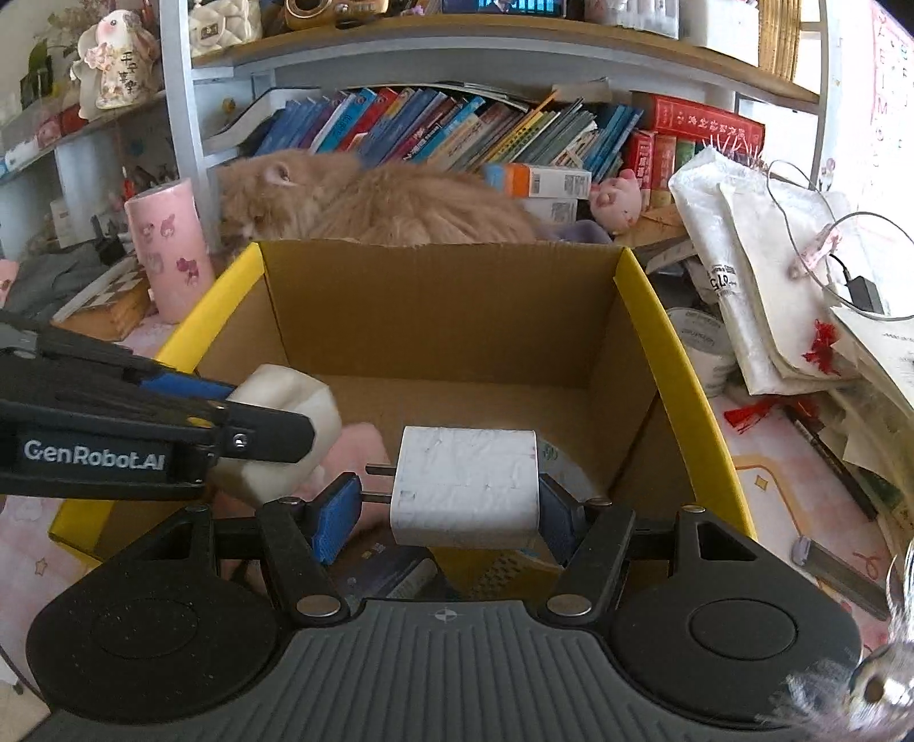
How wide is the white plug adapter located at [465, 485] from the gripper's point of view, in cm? 4.4 cm
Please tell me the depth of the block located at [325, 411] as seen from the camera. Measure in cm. 16.1 cm
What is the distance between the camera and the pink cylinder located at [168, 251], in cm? 38.3 cm
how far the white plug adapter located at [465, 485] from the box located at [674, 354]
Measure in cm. 10.6 cm
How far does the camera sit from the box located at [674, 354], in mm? 161 mm
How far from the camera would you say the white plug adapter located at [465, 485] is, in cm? 12.6 cm
